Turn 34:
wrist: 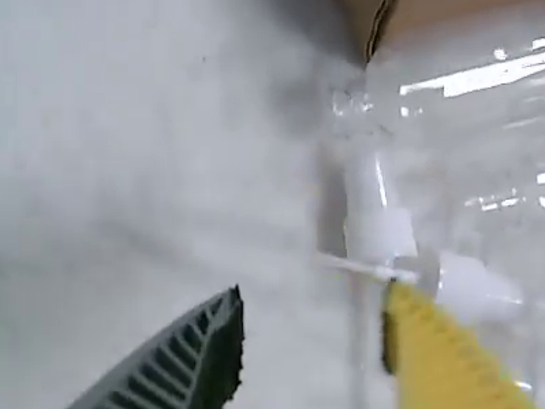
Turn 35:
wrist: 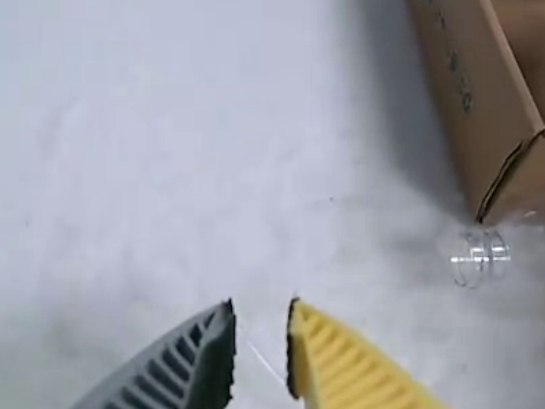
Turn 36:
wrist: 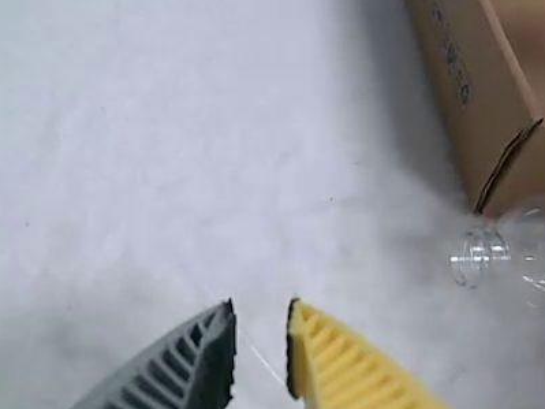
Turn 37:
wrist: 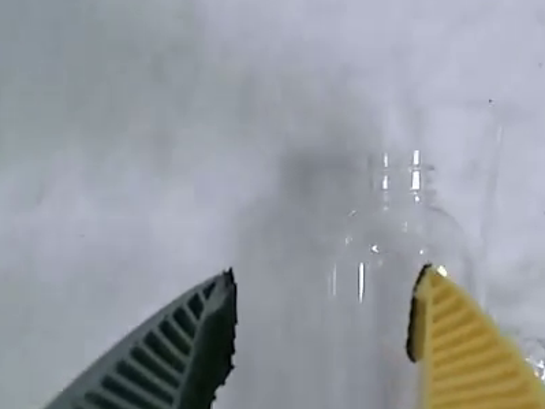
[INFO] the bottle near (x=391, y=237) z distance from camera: 0.187 m
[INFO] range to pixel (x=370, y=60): 0.189 m
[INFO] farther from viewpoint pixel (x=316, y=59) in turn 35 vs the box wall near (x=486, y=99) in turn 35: pixel (x=316, y=59) in turn 35
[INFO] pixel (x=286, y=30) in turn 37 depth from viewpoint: 0.185 m
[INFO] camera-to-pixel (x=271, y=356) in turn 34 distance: 0.197 m
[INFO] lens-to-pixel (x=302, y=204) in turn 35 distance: 0.224 m
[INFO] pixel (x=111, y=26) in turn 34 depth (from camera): 0.225 m
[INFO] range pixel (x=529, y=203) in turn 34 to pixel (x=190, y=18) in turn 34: 0.137 m
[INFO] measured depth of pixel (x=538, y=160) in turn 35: 0.199 m
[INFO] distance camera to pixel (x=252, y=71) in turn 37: 0.183 m
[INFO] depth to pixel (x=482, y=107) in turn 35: 0.230 m
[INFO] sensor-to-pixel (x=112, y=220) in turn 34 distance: 0.209 m
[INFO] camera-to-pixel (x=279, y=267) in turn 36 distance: 0.208 m
